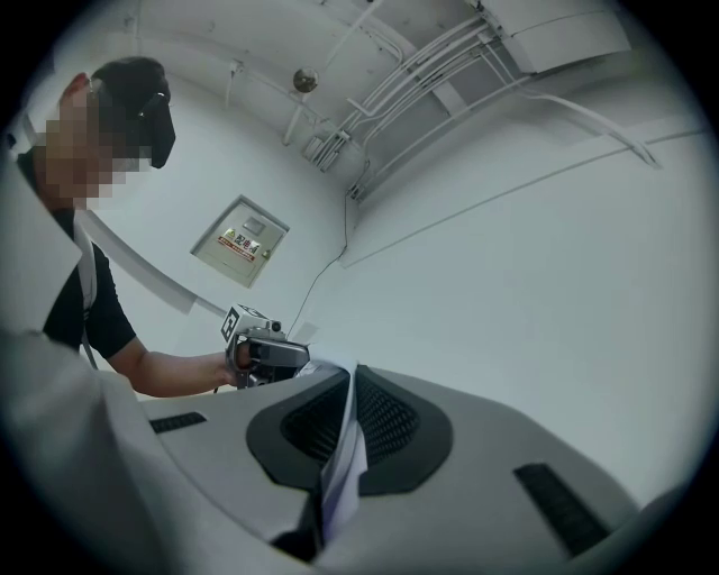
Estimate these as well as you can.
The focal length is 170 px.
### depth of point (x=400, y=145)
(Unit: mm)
Point (x=400, y=145) is at a depth of 957 mm.

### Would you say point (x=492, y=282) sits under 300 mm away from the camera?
No.

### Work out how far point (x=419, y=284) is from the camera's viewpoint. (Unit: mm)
From where the picture was taken, point (x=419, y=284) is about 569 mm away.

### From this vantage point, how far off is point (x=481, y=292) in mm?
The camera is separated from point (x=481, y=292) by 405 mm.

